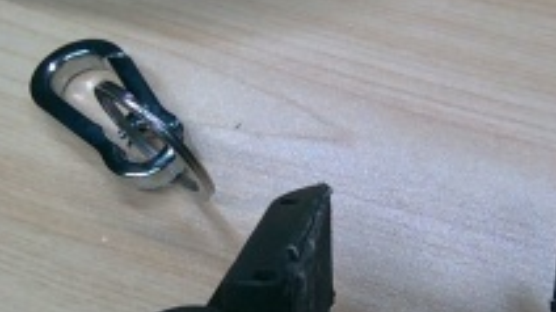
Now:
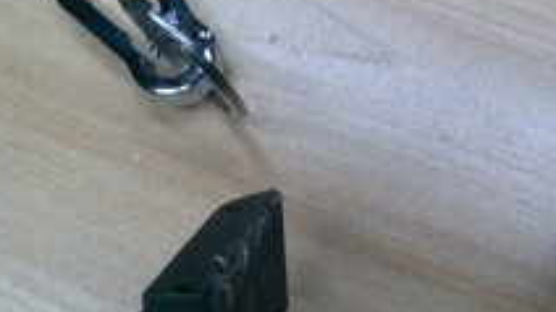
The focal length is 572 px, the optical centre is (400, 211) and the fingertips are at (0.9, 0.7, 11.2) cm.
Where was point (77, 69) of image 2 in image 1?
[50, 162]
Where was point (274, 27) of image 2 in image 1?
[238, 116]
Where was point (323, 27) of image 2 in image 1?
[284, 114]
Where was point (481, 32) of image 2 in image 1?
[428, 111]
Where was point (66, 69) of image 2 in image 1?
[40, 162]
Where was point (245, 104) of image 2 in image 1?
[213, 183]
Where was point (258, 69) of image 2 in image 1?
[223, 153]
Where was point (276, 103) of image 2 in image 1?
[242, 182]
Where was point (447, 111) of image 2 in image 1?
[401, 181]
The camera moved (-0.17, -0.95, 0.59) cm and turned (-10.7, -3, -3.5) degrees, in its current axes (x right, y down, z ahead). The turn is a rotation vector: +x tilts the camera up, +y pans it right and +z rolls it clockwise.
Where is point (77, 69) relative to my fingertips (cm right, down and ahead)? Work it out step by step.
Match in image 1: (50, 162)
Lens distortion: small
With the camera's turn undone = (50, 162) rotated by (10.7, 3, 3.5) degrees = (85, 34)
Parallax in y = 34 - 69 = -35 px
Pixels from centre = 34 - 211 = -177 px
Depth = (focal length · move down - pixels from centre · move ahead) / parallax = (572 · (-0.95) - (-177) · 0.59) / (-35) = (-543.4 - (-104.43)) / (-35) = -438.97 / (-35) = 12.5 cm
Right of the camera = (x - centre x) · depth / focal length = (77 - 400) · 12.5 / 572 = -7.1 cm
Down from the camera = (y - centre y) · depth / focal length = (69 - 211) · 12.5 / 572 = -3.1 cm
From the fingertips = (right, down, depth) - fingertips = (-7.1, -3.1, 12.5) - (0.9, 0.7, 11.2) = (-8.0, -3.8, 1.3) cm
Would the fingertips close on that exact spot? no
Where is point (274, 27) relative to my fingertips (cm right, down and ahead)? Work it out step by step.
Match in image 1: (238, 116)
Lens distortion: small
With the camera's turn undone = (238, 116) rotated by (10.7, 3, 3.5) degrees = (272, -6)
Parallax in y = -6 - 27 = -33 px
Pixels from centre = -6 - 211 = -217 px
Depth = (focal length · move down - pixels from centre · move ahead) / parallax = (572 · (-0.95) - (-217) · 0.59) / (-33) = (-543.4 - (-128.03)) / (-33) = -415.37 / (-33) = 12.6 cm
Right of the camera = (x - centre x) · depth / focal length = (274 - 400) · 12.6 / 572 = -2.8 cm
Down from the camera = (y - centre y) · depth / focal length = (27 - 211) · 12.6 / 572 = -4.1 cm
From the fingertips = (right, down, depth) - fingertips = (-2.8, -4.1, 12.6) - (0.9, 0.7, 11.2) = (-3.7, -4.8, 1.4) cm
Would the fingertips close on that exact spot? no
